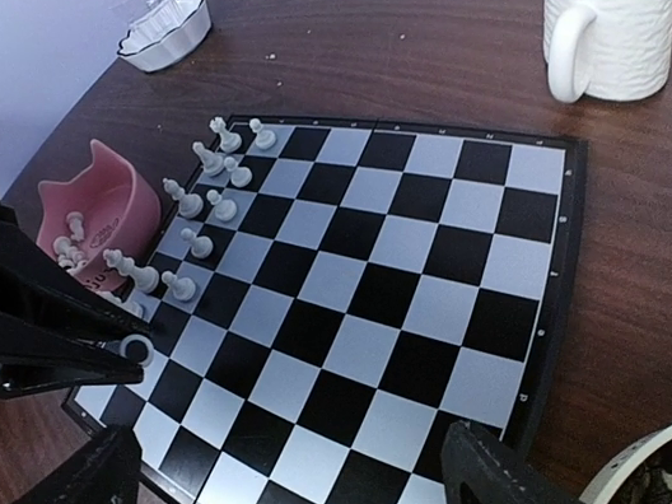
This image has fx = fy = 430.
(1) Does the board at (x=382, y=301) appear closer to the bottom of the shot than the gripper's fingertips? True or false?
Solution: False.
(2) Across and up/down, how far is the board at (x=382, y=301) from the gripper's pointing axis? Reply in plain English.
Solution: The in-plane displacement from the gripper axis to the board at (x=382, y=301) amounts to 0.048 metres right and 0.038 metres down.
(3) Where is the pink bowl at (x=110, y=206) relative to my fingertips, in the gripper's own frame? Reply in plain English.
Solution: The fingertips will meet the pink bowl at (x=110, y=206) after a gripper-frame move of 0.169 metres left, 0.056 metres down and 0.299 metres forward.
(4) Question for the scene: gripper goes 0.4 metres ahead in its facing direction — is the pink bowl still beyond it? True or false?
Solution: false
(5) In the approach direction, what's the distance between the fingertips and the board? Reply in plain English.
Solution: In the pointing direction, the distance still to close between the jaws and the board is 0.121 metres.
